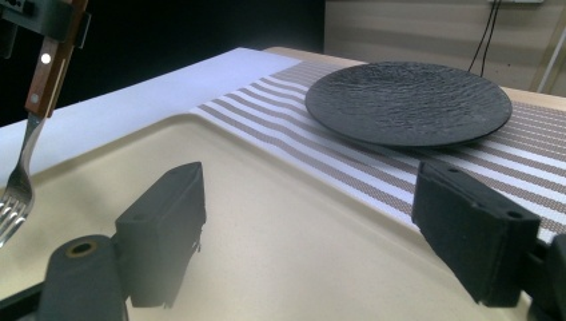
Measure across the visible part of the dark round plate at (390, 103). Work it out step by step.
Physical span: about 19.9 cm
Edge pixels: (306, 104), (510, 104)
Apparent span = 510 - 306 = 204 px
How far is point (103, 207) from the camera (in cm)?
25.0
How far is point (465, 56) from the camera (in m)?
1.24
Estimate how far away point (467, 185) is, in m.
0.08
